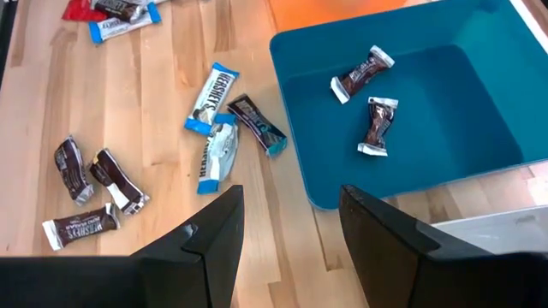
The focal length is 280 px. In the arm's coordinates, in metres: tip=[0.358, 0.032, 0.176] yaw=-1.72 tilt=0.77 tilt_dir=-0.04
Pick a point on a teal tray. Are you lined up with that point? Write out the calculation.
Teal tray: at (465, 79)
Spot straight below the gripper: (303, 243)
Error right in the picture: about 0.199 m
Error up in the picture: about 0.184 m
Picture right, in the arm's axes = (cos(yaw), sin(yaw)) = (cos(-1.72), sin(-1.72)) = (-0.149, -0.989)
Picture up, in the arm's axes = (-sin(yaw), cos(yaw)) = (0.989, -0.149)
Move = error right * picture right + error up * picture up = 0.199 * (-0.149, -0.989) + 0.184 * (0.989, -0.149) = (0.152, -0.224) m
New position = tip + move = (0.358, 0.032) + (0.152, -0.224) = (0.510, -0.192) m
Length of the move = sqrt(0.152^2 + (-0.224)^2) = 0.271 m
Lined up (within 0.02 m)? 0.271 >= 0.02, so no
